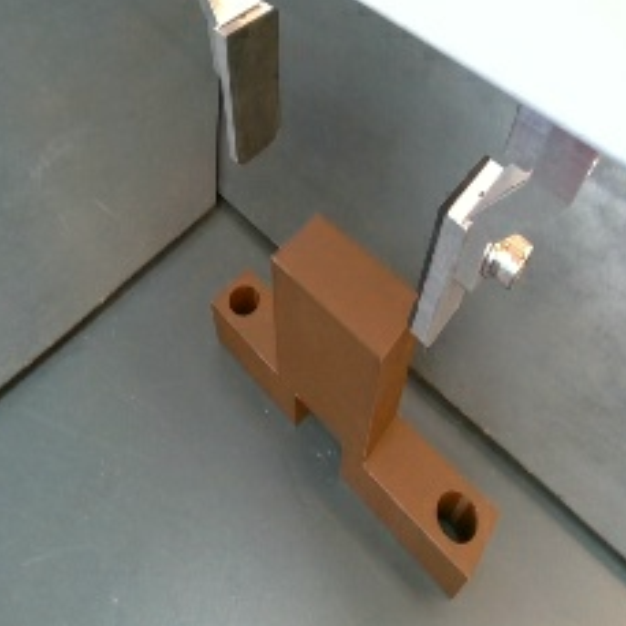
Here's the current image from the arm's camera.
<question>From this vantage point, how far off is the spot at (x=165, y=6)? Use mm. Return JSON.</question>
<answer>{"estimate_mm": 314}</answer>
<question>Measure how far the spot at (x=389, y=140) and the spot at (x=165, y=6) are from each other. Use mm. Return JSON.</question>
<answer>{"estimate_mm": 187}</answer>
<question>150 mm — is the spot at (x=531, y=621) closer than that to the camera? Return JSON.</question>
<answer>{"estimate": false}</answer>
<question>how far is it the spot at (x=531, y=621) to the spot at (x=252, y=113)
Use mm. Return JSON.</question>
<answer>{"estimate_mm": 219}</answer>
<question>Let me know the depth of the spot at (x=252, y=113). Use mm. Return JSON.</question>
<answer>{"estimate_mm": 154}</answer>
